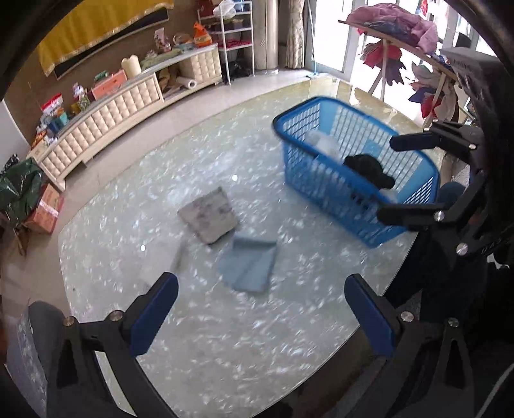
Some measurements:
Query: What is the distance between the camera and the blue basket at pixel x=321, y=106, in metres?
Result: About 0.317 m.
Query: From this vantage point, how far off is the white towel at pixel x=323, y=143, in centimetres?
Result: About 29.6 cm.
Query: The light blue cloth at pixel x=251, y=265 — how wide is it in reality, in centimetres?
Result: About 8.4 cm.
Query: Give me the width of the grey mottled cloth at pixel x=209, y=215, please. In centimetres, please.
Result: About 8.0 cm.
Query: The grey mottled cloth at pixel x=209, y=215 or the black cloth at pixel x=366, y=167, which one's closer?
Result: The black cloth.
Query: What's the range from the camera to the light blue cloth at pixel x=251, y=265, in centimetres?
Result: About 29.5 cm.
